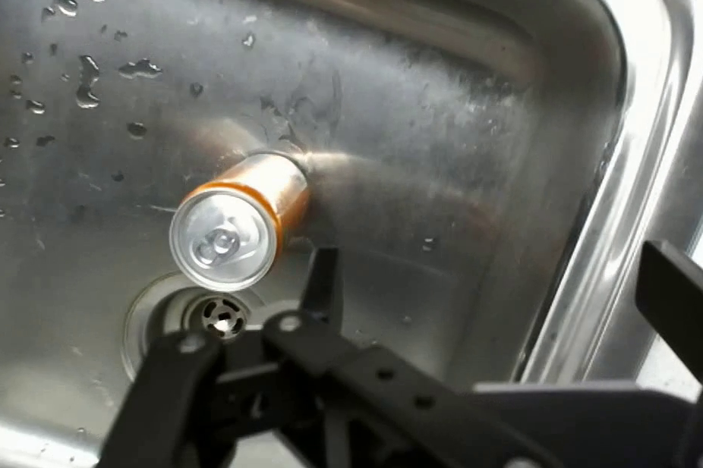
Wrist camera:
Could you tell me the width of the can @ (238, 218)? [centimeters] About 5.0 centimeters.
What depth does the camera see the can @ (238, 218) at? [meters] About 0.269 meters.
